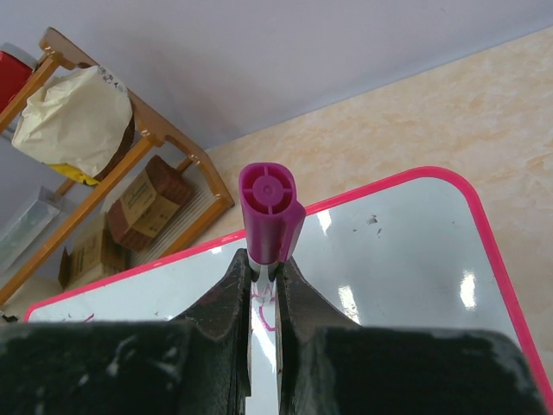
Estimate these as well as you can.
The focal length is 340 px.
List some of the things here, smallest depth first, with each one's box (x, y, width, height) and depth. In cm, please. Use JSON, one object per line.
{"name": "white plastic bag", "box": [12, 67, 120, 110], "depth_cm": 42.9}
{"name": "clear plastic container", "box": [0, 187, 64, 85], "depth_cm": 52.8}
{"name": "brown cardboard box", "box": [107, 156, 86, 96], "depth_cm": 55.4}
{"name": "brown cardboard box", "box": [58, 214, 69, 76], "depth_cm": 58.3}

